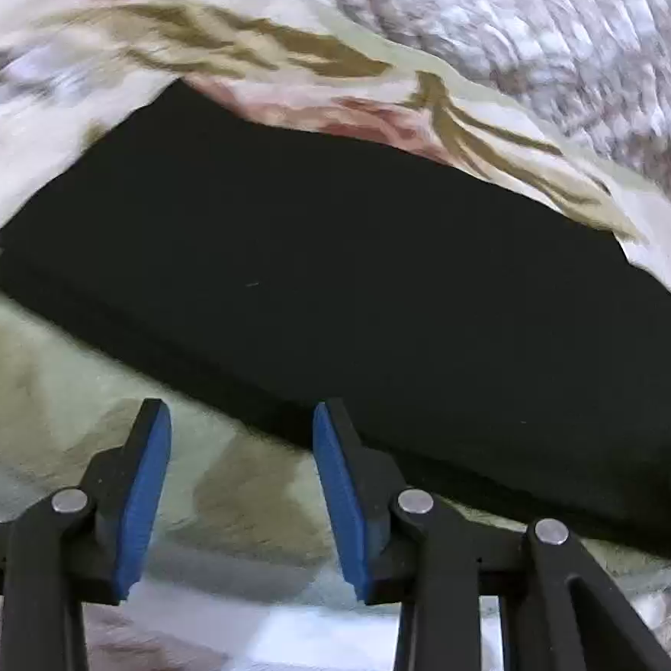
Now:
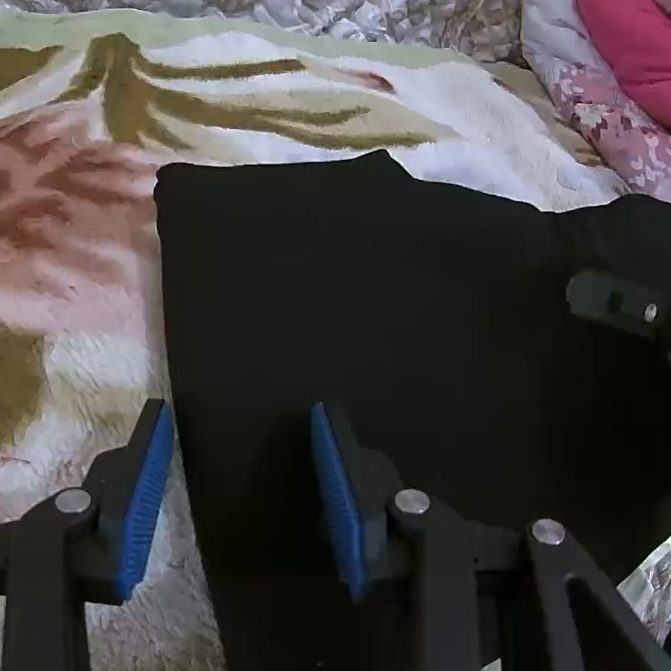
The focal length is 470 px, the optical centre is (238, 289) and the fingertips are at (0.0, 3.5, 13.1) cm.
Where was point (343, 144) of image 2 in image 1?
[581, 220]
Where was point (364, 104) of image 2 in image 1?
[598, 197]
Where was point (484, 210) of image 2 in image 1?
[659, 303]
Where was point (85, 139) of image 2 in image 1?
[430, 140]
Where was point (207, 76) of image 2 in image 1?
[496, 134]
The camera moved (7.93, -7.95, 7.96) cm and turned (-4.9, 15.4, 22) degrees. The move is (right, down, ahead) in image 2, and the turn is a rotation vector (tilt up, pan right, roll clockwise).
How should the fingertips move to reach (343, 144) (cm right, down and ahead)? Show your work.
Same point in image 1: (581, 220)
Lens distortion: too large to triangulate
Depth ~ 26.7 cm
Right of the camera ~ 6.3 cm
Down from the camera ~ -8.7 cm
From the fingertips = (right, down, depth) - fingertips = (6.3, -8.7, 26.7) - (0.0, 3.5, 13.1) = (6.3, -12.2, 13.6) cm
Is that point where the fingertips would close? no
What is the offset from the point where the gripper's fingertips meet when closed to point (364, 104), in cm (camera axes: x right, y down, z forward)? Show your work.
Same point in image 1: (598, 197)
Lens distortion: too large to triangulate
Depth ~ 28.8 cm
Right of the camera ~ 8.4 cm
Down from the camera ~ -12.4 cm
From the fingertips = (right, down, depth) - fingertips = (8.4, -12.4, 28.8) - (0.0, 3.5, 13.1) = (8.4, -15.9, 15.7) cm
Is that point where the fingertips would close? no
